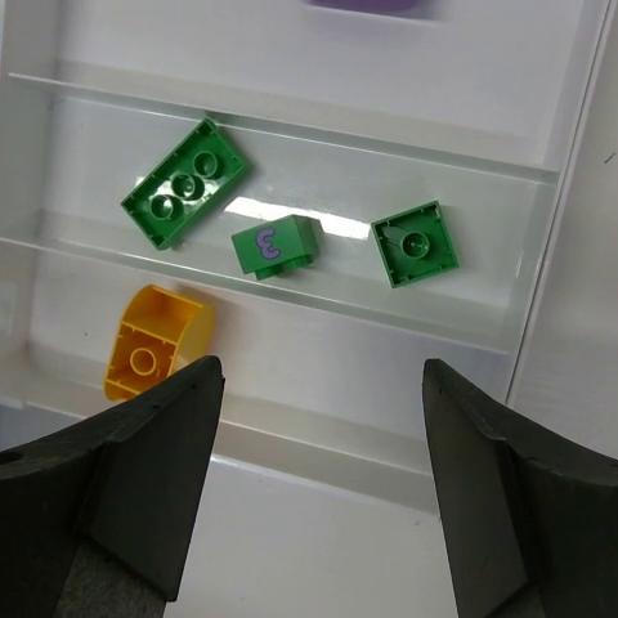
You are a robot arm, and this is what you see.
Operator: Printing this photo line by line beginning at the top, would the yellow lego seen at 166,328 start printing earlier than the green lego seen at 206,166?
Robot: no
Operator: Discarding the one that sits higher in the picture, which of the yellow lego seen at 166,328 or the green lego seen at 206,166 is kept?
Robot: the yellow lego
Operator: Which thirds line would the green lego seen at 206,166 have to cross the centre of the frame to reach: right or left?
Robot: right
